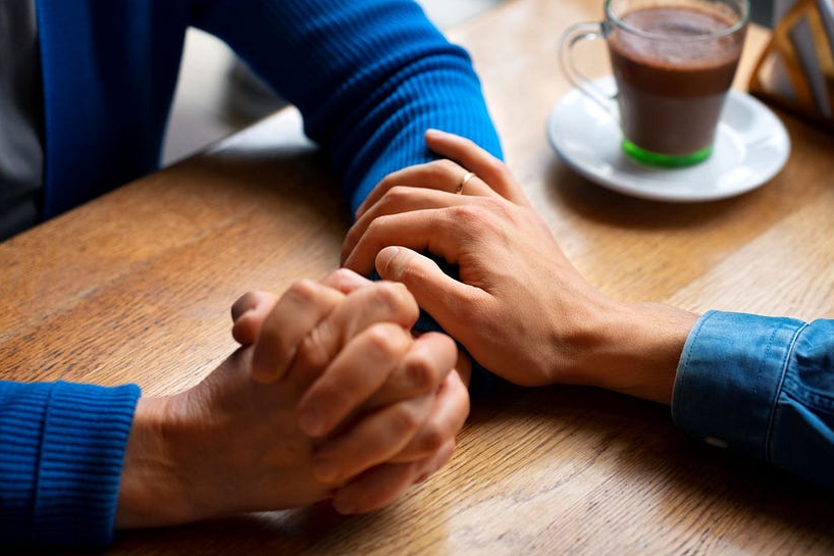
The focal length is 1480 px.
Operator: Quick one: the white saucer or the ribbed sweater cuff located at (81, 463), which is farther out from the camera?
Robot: the white saucer
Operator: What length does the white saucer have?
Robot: approx. 5.9 inches
